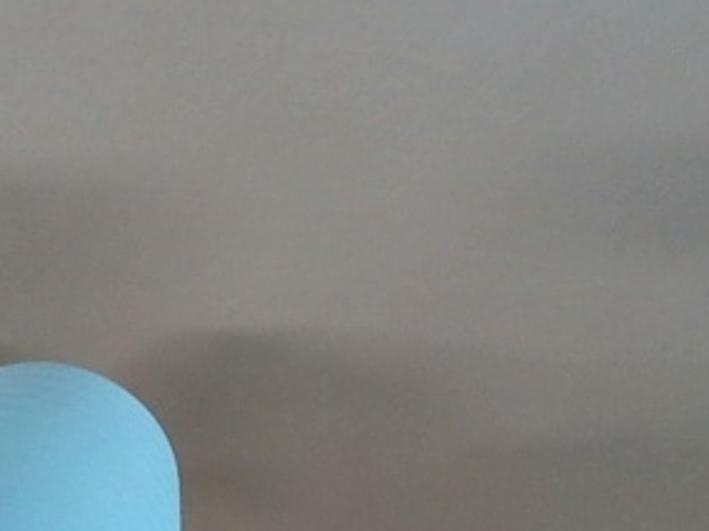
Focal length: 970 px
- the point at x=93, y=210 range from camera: 10.0 inches.
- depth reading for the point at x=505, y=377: 11.0 inches.
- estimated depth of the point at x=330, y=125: 10.1 inches.
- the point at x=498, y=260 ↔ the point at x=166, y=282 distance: 3.6 inches.
